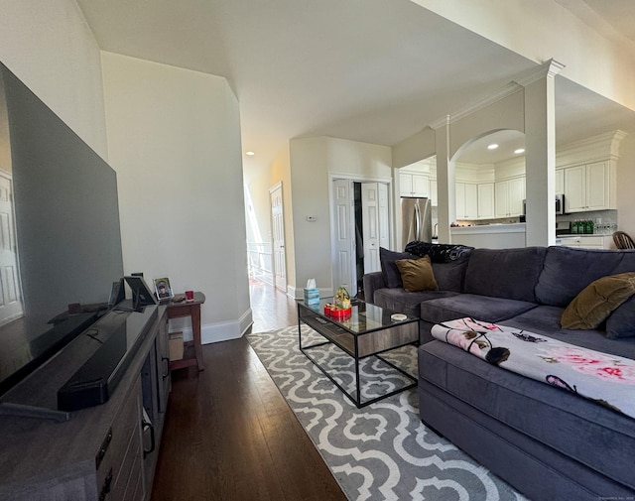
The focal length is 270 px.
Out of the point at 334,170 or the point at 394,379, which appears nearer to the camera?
the point at 394,379

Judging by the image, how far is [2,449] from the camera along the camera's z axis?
0.58 m

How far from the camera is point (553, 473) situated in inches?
36.4

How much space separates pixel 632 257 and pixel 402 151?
3674 mm

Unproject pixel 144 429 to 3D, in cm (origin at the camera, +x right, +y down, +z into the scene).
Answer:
(-73, 75, 114)

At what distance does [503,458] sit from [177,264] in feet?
8.84

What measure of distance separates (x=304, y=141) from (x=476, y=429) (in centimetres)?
430

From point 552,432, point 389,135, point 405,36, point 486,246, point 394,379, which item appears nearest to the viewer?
point 552,432

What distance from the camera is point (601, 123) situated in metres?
4.02

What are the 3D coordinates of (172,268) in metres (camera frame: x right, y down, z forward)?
(-1.40, 0.17, 2.61)

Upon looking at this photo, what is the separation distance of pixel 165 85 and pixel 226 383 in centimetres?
268

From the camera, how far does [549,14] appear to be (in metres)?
2.77

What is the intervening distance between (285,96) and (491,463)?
352cm

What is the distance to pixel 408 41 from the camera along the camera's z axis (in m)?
2.31

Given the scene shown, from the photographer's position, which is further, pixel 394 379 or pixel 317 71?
pixel 317 71

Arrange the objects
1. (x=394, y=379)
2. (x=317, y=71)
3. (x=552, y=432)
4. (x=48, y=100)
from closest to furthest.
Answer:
(x=552, y=432) → (x=48, y=100) → (x=394, y=379) → (x=317, y=71)

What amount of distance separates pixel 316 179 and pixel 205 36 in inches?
101

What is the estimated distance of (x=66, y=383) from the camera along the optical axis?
2.41ft

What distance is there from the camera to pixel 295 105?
11.0 ft

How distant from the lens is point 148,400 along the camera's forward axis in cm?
131

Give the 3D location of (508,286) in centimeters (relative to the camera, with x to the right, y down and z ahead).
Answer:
(161, 30, 228)

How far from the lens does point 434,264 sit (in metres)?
2.95

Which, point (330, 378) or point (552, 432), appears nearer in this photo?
point (552, 432)
